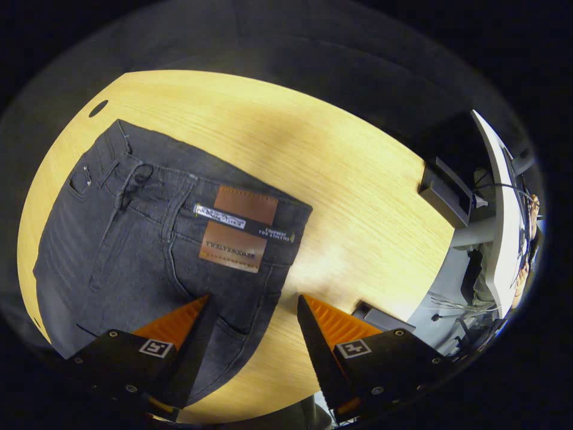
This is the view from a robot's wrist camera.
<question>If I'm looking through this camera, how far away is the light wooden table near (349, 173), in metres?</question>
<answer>0.178 meters from the camera.</answer>
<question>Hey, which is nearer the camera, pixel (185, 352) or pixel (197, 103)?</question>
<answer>It looks like pixel (185, 352) is nearer.</answer>
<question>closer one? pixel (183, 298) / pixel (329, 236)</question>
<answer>Pixel (183, 298) is closer.</answer>
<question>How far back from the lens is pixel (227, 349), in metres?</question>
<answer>Somewhere near 0.118 meters.</answer>
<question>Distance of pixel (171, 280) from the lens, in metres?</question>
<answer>I'd estimate 0.121 meters.</answer>
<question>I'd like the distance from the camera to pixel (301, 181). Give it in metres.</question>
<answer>Roughly 0.171 meters.</answer>
